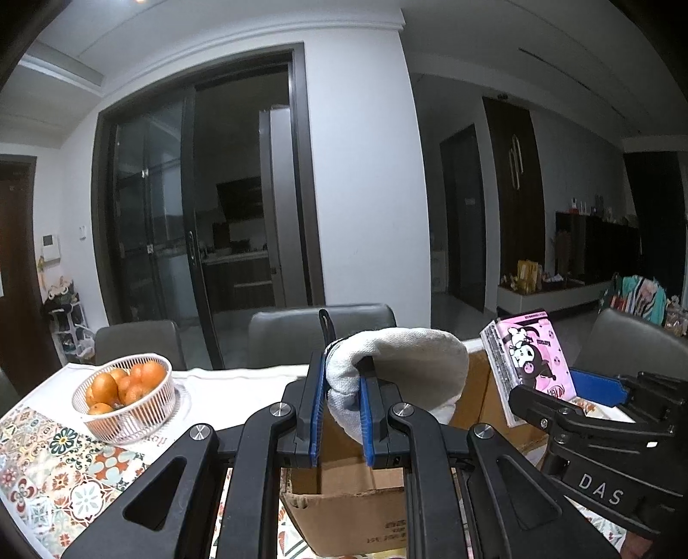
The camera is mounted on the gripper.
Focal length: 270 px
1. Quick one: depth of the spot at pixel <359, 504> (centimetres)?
approx. 12.4 centimetres
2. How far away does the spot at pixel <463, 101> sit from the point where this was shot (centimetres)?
approx. 202.1 centimetres
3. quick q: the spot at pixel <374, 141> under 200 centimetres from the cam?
yes
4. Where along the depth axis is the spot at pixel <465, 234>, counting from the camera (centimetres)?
approx. 289.7 centimetres
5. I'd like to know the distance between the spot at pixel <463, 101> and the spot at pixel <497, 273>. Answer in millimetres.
approx. 1853 millimetres
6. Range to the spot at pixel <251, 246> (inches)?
approx. 134.8 inches
